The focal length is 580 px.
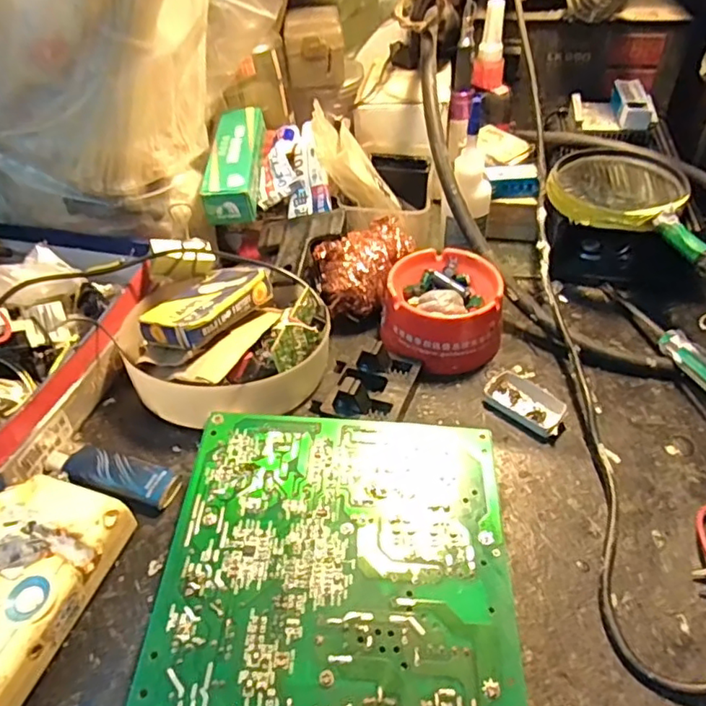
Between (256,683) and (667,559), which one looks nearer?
(256,683)

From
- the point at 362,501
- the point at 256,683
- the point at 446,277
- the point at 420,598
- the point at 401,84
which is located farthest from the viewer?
the point at 401,84

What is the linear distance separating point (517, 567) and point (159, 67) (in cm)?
37.6

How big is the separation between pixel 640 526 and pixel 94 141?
16.18 inches

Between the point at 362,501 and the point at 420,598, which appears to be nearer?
the point at 420,598

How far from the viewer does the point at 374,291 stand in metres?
0.417

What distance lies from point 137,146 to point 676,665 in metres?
0.431

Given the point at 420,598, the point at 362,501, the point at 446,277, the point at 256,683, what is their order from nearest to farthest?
1. the point at 256,683
2. the point at 420,598
3. the point at 362,501
4. the point at 446,277

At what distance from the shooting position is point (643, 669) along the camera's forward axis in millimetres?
259

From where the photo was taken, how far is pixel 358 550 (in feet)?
0.884

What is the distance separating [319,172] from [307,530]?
0.280 m

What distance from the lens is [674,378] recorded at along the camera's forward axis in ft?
1.263

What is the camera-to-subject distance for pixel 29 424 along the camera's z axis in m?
0.326

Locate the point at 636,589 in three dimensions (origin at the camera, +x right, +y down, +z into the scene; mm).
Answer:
(142, 119, 289)

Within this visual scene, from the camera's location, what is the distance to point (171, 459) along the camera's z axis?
1.147 ft

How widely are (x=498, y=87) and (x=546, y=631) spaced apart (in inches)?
17.23

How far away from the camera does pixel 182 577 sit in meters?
0.257

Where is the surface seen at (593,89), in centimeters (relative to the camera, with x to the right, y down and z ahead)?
(23.0, -25.2, 55.1)

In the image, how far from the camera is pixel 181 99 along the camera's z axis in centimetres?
41.2

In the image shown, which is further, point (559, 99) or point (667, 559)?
point (559, 99)

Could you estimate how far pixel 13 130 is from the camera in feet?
1.289

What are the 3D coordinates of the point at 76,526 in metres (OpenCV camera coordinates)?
(-0.136, 0.085, 0.283)

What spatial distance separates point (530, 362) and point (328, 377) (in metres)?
0.142
